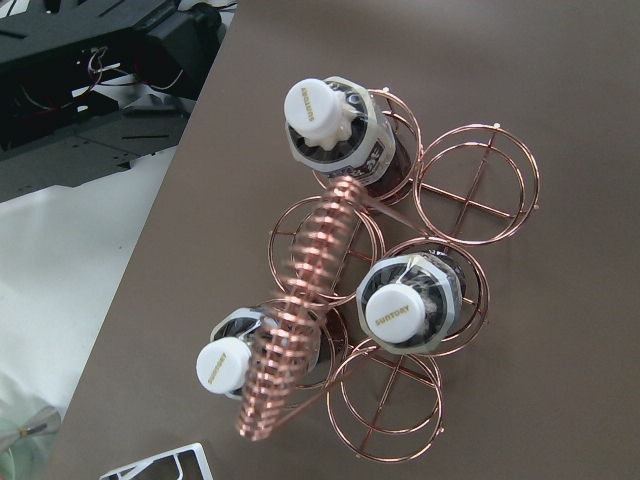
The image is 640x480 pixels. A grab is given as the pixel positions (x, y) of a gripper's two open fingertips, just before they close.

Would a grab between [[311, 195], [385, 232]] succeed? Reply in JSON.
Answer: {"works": false, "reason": "off_balance"}

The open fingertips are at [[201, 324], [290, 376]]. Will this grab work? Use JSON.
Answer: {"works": false, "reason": "finger_hits_object"}

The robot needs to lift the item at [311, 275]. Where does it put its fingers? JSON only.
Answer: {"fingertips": [[268, 284], [340, 323]]}

